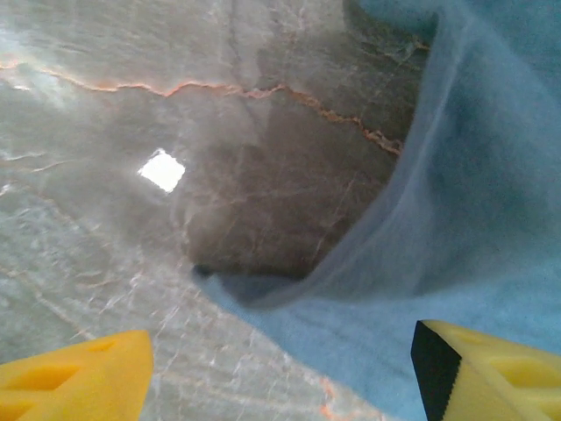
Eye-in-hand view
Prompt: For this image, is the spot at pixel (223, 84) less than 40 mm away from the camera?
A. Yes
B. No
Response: B. No

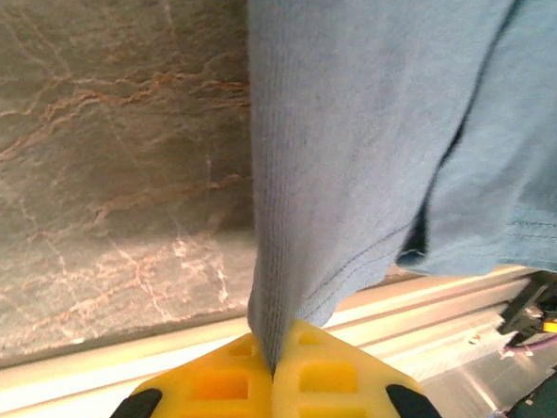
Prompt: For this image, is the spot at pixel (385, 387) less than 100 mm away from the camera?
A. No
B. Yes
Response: B. Yes

